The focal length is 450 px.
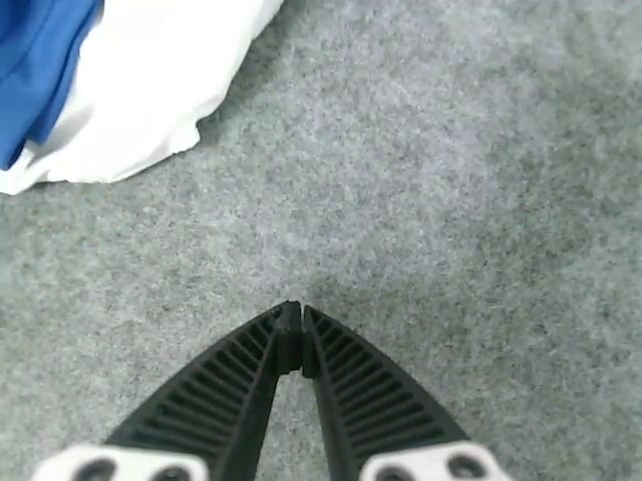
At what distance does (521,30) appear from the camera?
0.145 m

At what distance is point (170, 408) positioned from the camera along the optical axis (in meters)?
0.085

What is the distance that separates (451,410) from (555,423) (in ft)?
0.098

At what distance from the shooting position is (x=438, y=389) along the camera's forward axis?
0.134m

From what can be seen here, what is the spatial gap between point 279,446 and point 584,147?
0.129m

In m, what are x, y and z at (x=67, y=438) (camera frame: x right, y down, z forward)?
(-0.078, 0.059, 0.134)

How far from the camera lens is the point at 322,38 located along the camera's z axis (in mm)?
146

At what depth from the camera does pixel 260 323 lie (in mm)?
115

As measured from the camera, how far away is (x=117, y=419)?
0.443 ft

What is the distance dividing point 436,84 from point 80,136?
111mm

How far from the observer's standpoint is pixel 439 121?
14.2cm

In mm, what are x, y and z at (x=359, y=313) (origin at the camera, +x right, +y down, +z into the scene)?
(9, 22, 137)

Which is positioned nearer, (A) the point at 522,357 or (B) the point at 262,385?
(B) the point at 262,385

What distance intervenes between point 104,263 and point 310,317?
0.068 meters

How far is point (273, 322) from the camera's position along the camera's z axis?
0.117m

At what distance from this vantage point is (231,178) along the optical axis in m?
0.141

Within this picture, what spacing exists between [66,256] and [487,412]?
0.135 meters

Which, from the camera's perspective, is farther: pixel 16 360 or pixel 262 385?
pixel 16 360

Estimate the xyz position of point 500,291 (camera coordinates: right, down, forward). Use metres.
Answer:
(0.051, 0.015, 0.136)

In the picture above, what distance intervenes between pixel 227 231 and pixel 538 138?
0.101 meters

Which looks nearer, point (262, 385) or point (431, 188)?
point (262, 385)
